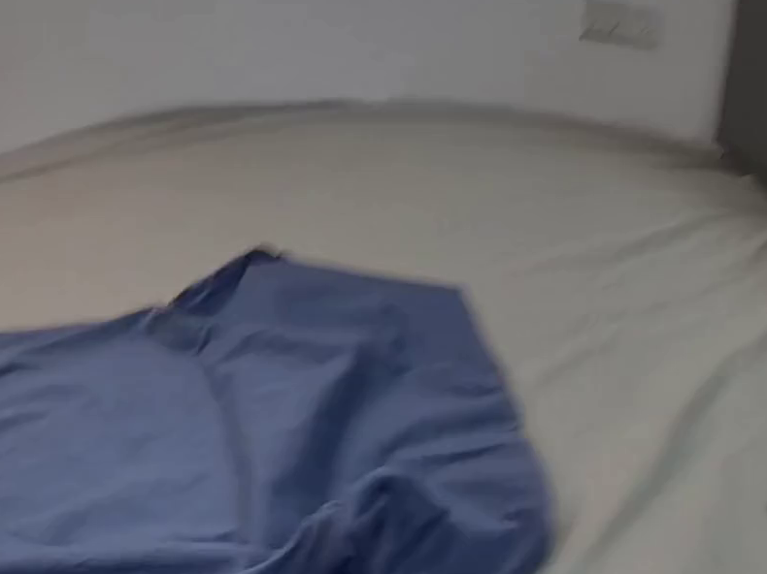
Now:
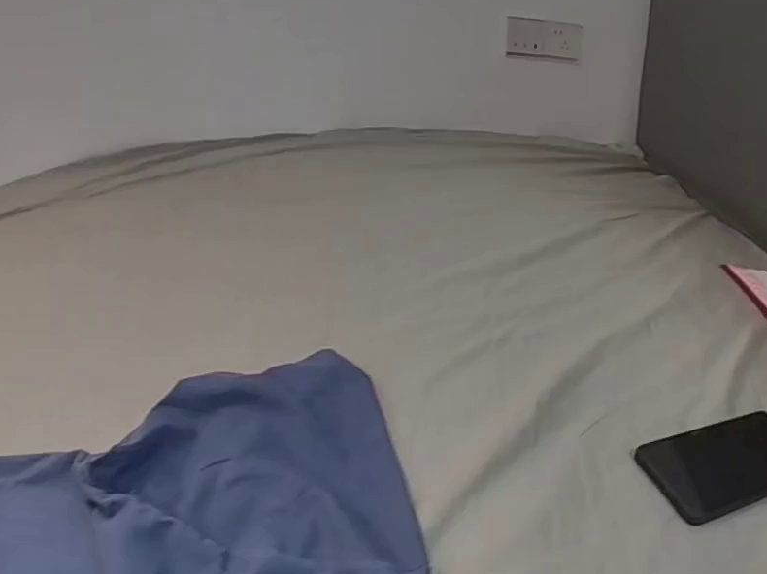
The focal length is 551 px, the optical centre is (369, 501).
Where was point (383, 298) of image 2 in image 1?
[464, 281]
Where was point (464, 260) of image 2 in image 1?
[555, 245]
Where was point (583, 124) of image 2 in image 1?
[663, 113]
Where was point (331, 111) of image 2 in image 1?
[391, 81]
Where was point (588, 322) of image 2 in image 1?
[706, 332]
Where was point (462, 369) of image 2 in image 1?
[570, 379]
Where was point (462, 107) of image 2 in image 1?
[533, 86]
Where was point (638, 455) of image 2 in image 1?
out of view
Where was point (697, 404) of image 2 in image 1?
out of view
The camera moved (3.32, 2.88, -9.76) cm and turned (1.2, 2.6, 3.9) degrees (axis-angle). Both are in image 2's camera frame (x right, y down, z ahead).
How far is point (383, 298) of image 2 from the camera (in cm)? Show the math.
In image 1: (464, 281)
Lens distortion: too large to triangulate
Depth ≈ 53.1 cm
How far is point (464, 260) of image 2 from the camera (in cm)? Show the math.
In image 1: (555, 245)
Lens distortion: too large to triangulate
Depth ≈ 59.0 cm
